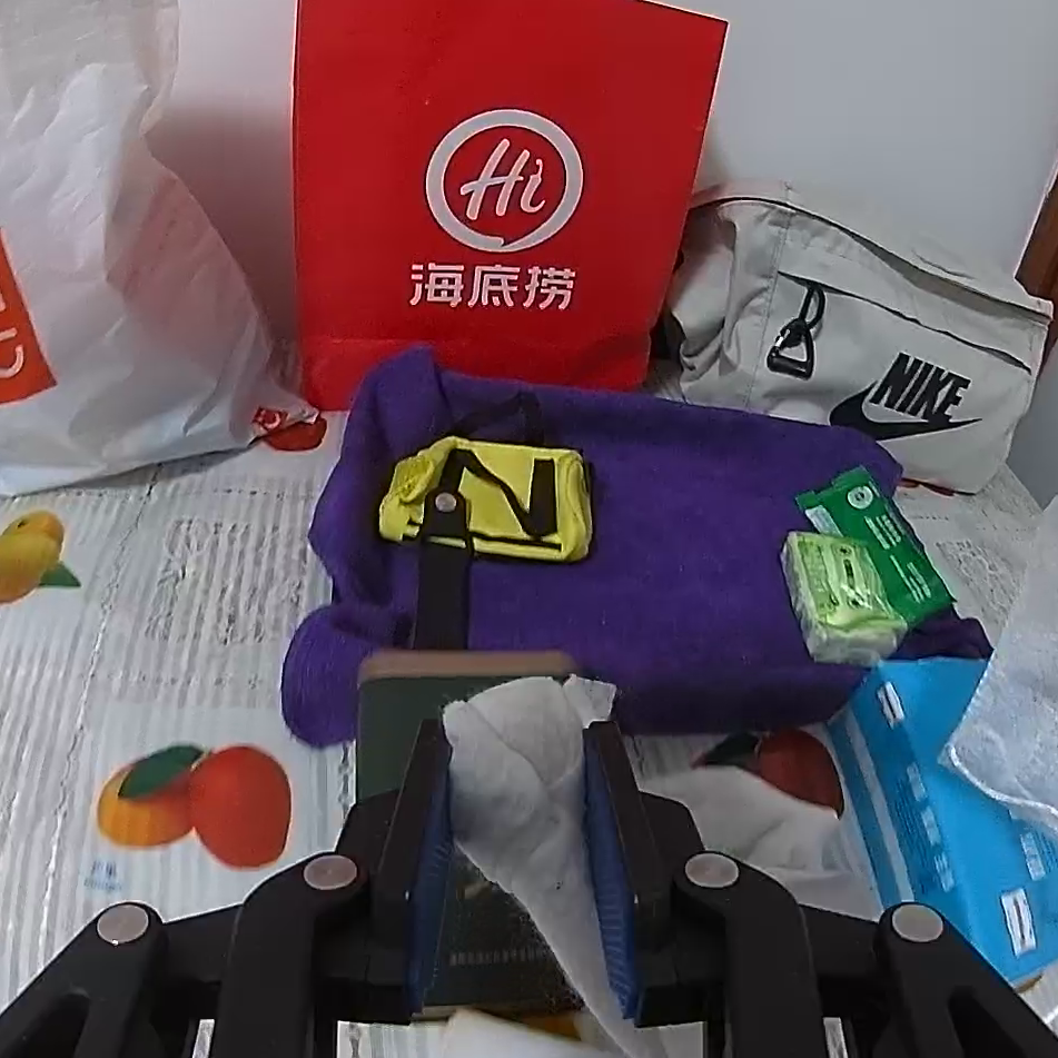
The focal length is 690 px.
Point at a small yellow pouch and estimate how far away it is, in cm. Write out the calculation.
Position in the image: (524, 495)
Edges: (389, 487), (590, 508)
Apparent span = sqrt((590 - 389)^2 + (508 - 487)^2) = 202 px
Real span ≈ 10.2 cm
Depth = focal length * real span / apparent span = 690 * 10.2 / 202 = 34.8 cm
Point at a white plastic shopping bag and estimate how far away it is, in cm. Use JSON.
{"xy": [55, 309], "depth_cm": 23.7}
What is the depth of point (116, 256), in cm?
23.8
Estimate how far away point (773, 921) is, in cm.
6.9
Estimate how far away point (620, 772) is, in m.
0.103
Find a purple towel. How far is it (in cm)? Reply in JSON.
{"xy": [679, 611], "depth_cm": 34.3}
